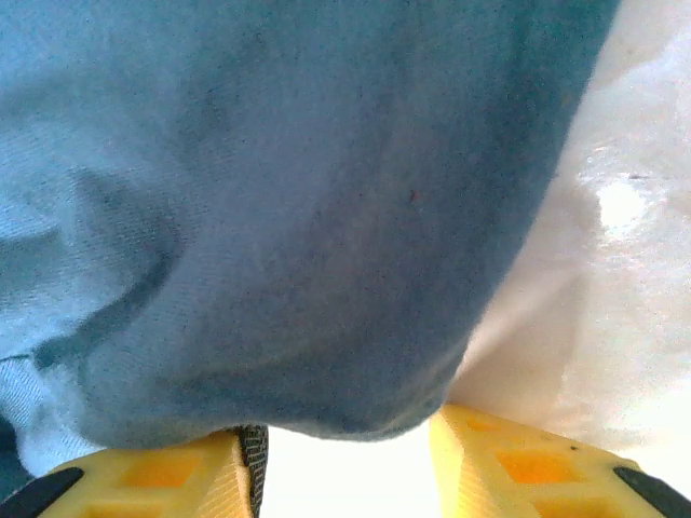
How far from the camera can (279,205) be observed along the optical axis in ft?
0.23

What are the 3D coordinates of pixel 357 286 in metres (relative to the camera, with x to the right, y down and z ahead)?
(0.002, 0.004, 0.072)

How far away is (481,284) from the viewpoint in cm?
7.3

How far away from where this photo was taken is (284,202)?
6.8 cm

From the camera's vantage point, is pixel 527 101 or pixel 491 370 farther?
pixel 491 370

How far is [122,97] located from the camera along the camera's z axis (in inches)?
2.63

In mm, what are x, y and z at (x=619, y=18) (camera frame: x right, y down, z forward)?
(33, -29, 50)

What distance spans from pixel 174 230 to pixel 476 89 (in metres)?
0.05

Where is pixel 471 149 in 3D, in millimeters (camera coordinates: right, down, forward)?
(19, -17, 65)

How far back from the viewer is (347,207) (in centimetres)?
6.8

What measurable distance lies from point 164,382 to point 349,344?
0.03 metres

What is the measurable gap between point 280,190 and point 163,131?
2.1 cm

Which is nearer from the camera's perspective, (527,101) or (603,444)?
(527,101)

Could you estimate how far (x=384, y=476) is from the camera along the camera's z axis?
4.15 inches

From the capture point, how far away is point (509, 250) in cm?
7.0

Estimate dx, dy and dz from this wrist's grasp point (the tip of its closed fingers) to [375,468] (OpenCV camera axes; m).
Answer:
(0.007, 0.016, 0.012)

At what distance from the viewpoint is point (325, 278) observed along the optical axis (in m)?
0.07

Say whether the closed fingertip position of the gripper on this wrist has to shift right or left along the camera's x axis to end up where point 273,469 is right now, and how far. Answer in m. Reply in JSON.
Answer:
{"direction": "left", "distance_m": 0.020}

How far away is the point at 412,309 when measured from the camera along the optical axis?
0.07 m

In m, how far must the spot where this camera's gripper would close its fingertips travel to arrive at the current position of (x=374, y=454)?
0.02

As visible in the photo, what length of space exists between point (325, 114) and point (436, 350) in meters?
0.04

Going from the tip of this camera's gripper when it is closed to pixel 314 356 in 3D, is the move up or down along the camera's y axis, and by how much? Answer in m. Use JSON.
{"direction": "up", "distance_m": 0.019}

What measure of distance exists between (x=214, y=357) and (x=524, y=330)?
0.178 ft

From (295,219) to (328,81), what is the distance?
0.02 metres
